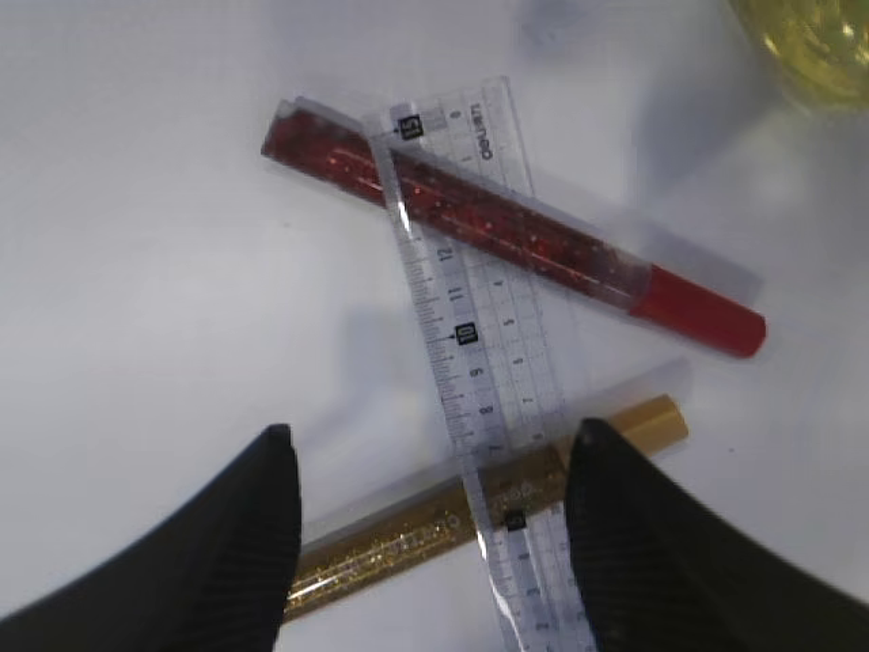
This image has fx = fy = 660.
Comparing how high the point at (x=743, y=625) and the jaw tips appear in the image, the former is lower.
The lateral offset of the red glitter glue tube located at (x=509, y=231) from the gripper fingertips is 2.0 cm to the right.
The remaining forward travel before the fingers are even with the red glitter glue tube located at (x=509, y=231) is 5.4 cm.
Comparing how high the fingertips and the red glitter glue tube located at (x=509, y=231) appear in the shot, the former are lower.
